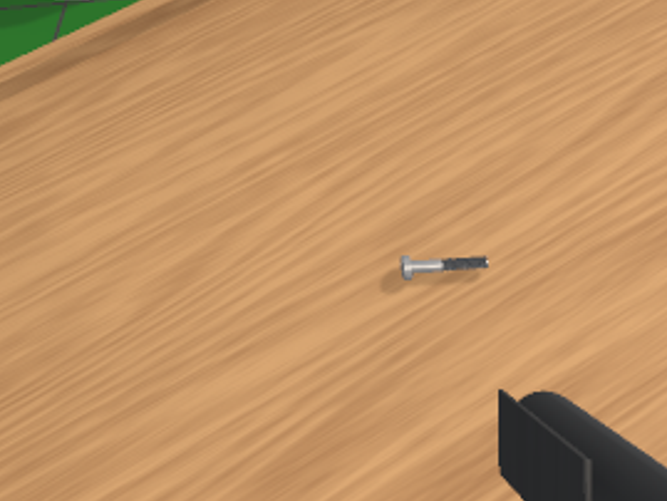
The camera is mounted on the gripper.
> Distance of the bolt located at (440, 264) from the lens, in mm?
191mm
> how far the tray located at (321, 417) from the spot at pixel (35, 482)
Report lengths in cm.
6.3cm
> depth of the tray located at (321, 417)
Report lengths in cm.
17.6cm
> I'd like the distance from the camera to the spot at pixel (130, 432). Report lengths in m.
0.175m
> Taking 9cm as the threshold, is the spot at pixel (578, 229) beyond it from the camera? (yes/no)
yes
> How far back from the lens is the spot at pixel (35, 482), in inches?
6.6in
